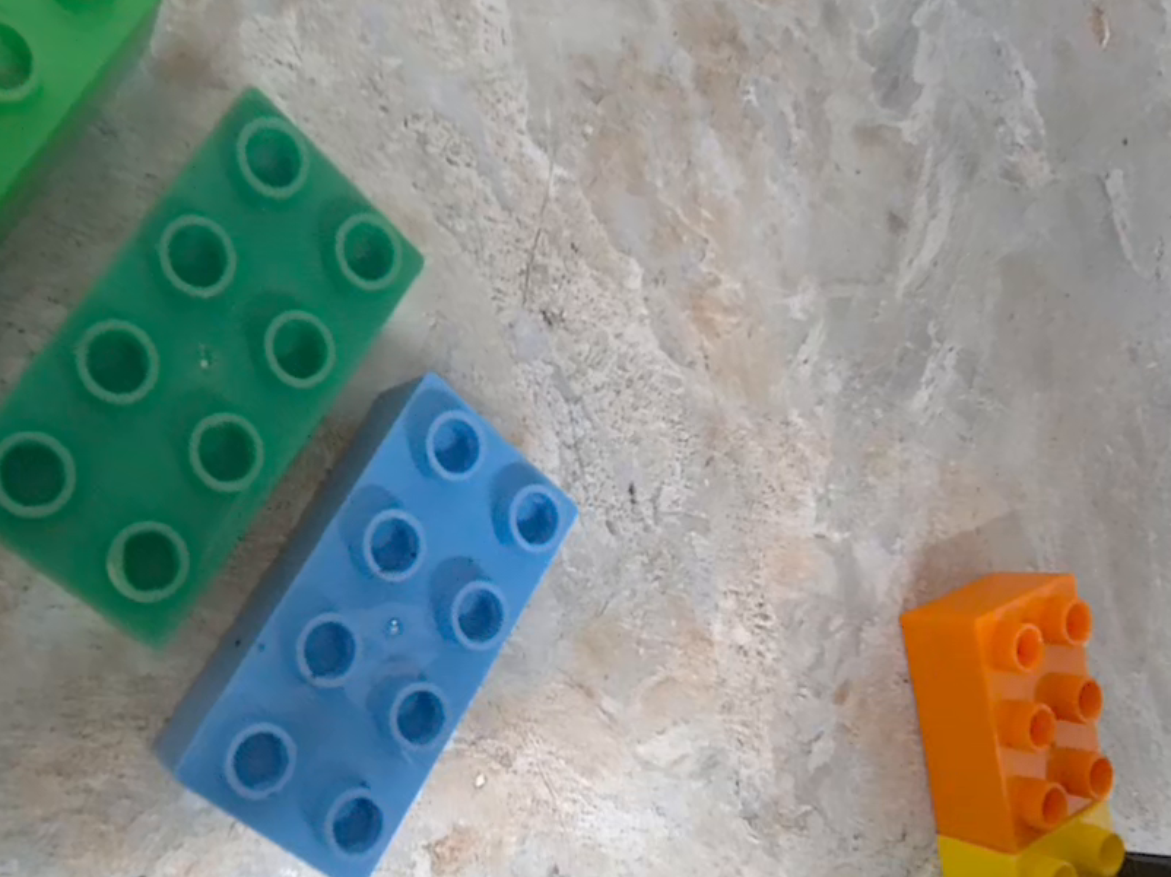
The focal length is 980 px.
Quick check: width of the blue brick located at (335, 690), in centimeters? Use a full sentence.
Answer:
The blue brick located at (335, 690) has a width of 3.3 cm.
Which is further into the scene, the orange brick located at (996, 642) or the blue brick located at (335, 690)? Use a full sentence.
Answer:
Checking the orange brick located at (996, 642) against the blue brick located at (335, 690), the farther from the camera turns out to be the orange brick.
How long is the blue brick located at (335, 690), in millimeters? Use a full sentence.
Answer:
The longest side of the blue brick located at (335, 690) is approximately 60 mm.
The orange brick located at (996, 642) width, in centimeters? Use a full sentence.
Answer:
The real width of the orange brick located at (996, 642) is roughly 3.9 cm.
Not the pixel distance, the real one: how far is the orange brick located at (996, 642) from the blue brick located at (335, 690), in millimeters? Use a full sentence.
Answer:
The orange brick located at (996, 642) and the blue brick located at (335, 690) sit about 139 mm from each other.
